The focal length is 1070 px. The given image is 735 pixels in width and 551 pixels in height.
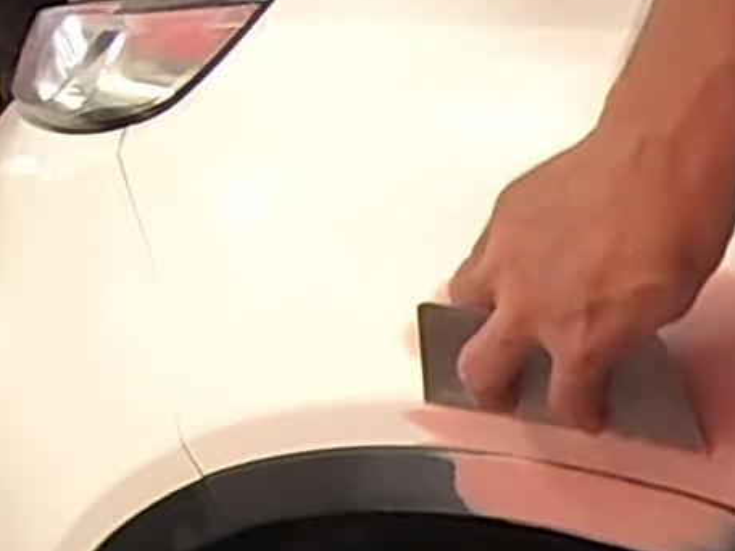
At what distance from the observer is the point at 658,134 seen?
1.381 feet

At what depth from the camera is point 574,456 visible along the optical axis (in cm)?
55.7

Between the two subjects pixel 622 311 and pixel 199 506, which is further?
pixel 199 506

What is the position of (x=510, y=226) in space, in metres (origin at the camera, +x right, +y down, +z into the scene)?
(0.061, -0.021, 0.466)

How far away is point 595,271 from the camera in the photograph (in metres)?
0.442

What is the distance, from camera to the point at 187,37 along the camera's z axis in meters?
0.790

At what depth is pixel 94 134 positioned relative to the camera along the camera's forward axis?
2.675 ft

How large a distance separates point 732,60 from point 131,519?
0.494 m

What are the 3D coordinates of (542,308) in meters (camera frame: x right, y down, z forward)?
(0.073, 0.014, 0.456)

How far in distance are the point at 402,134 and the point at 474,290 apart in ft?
0.615

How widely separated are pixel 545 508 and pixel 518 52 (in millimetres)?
263

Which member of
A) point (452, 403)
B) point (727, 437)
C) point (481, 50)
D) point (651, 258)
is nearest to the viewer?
point (651, 258)

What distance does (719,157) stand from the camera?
0.418 metres

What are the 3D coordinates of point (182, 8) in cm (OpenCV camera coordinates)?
(-13.5, -19.6, 78.2)

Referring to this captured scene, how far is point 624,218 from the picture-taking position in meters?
0.433

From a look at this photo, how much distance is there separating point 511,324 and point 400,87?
23.7 cm

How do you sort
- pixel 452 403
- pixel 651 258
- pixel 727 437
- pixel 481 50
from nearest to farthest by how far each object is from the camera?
1. pixel 651 258
2. pixel 727 437
3. pixel 452 403
4. pixel 481 50

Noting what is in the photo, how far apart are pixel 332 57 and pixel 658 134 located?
0.306 metres

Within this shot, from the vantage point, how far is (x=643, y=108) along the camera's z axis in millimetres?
425

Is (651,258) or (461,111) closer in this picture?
(651,258)

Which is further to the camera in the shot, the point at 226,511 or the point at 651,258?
the point at 226,511

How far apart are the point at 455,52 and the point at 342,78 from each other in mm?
72

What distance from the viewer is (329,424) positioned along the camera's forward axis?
0.616 meters
